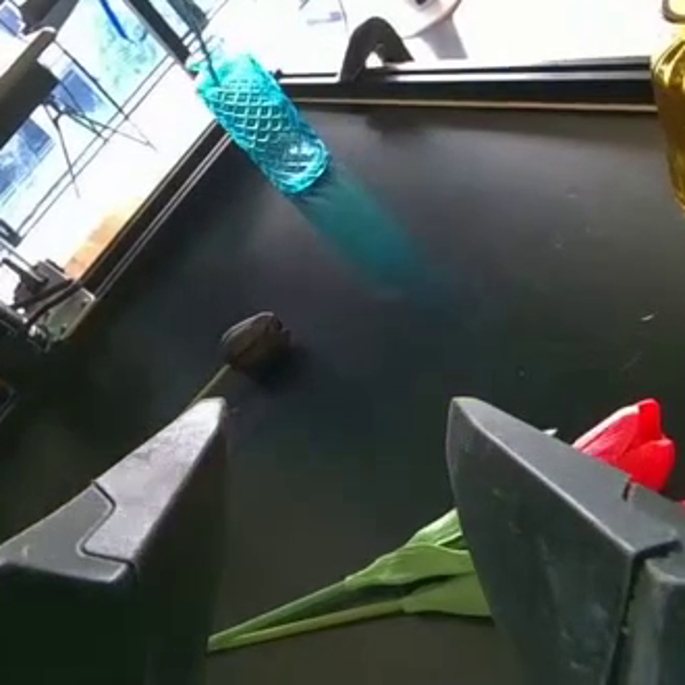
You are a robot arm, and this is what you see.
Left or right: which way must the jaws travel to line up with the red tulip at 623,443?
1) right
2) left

1

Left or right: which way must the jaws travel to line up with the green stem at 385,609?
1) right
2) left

1

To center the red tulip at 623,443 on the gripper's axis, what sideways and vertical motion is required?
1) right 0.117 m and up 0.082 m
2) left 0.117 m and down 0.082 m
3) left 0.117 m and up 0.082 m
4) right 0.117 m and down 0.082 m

4

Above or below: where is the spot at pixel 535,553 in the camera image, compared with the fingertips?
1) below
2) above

1

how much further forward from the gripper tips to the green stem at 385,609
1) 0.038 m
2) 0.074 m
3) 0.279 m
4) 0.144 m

4

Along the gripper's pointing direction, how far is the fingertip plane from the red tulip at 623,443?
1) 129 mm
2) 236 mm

1

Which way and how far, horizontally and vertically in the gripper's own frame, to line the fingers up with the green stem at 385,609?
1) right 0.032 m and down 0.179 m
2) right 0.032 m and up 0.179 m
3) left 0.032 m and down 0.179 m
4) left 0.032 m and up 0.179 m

1

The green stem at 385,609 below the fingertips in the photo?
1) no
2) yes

2

